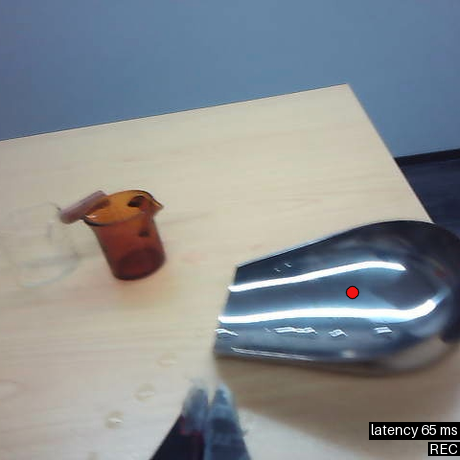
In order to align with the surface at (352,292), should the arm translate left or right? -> right
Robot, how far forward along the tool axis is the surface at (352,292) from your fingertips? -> 166 mm
